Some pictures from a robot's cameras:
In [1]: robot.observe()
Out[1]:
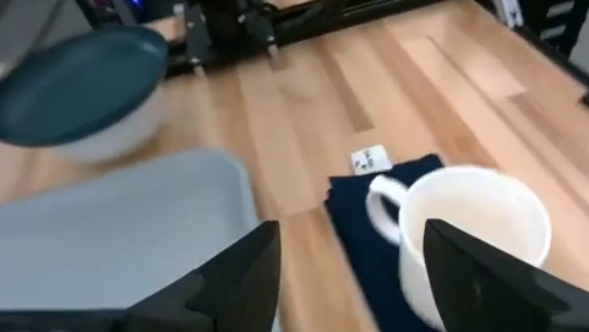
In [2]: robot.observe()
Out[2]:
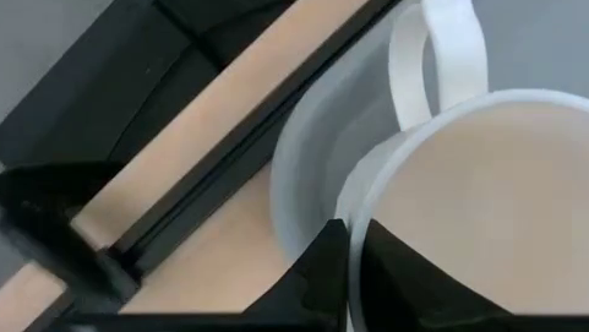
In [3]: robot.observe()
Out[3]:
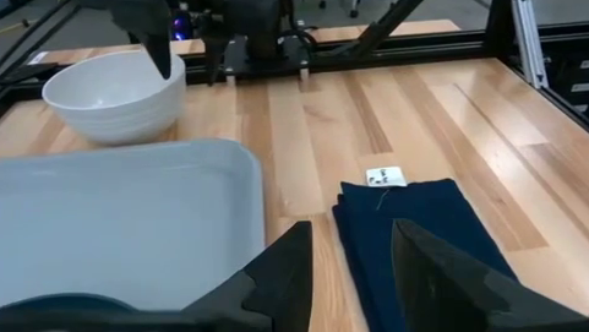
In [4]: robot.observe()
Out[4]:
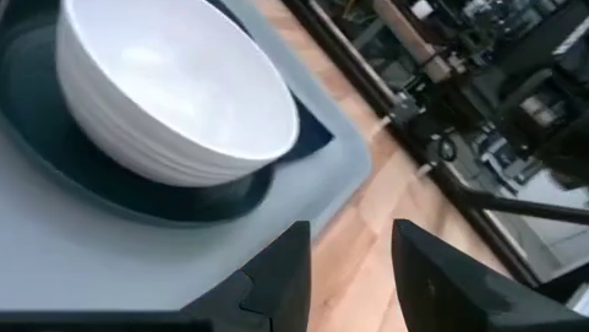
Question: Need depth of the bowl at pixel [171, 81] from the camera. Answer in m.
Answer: 0.293

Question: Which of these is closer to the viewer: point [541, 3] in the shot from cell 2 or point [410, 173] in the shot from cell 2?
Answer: point [410, 173] in the shot from cell 2

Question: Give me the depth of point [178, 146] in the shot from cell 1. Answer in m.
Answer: 0.475

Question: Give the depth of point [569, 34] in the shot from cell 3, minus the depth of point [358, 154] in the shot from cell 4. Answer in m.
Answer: 0.116

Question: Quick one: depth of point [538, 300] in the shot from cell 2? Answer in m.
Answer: 0.120

